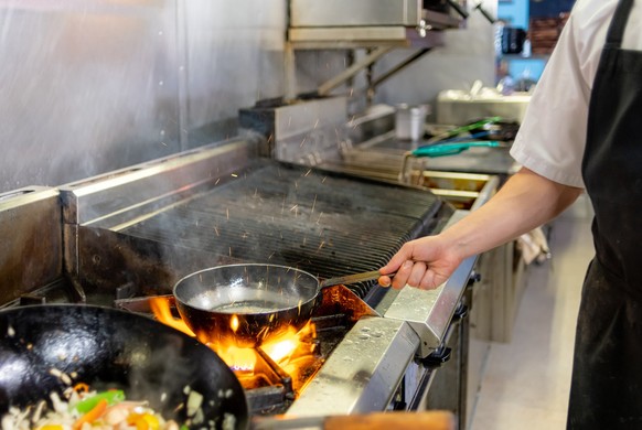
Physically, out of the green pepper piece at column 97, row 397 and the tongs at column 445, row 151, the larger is the tongs.
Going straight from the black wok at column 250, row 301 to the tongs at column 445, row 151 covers 1.4 metres.
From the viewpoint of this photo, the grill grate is 2.1 metres away.
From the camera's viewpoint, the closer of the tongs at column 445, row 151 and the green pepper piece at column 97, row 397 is the green pepper piece.
